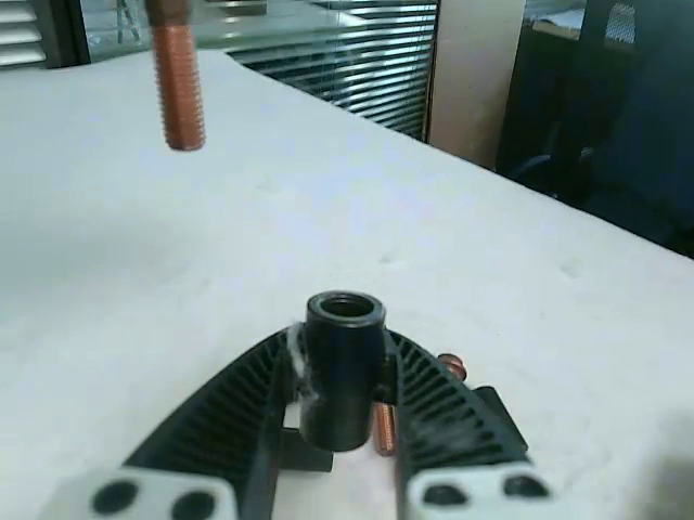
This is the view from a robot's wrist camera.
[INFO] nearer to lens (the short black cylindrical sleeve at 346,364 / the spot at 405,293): The short black cylindrical sleeve at 346,364
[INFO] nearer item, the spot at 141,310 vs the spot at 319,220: The spot at 141,310
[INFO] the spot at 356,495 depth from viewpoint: 22.0 cm
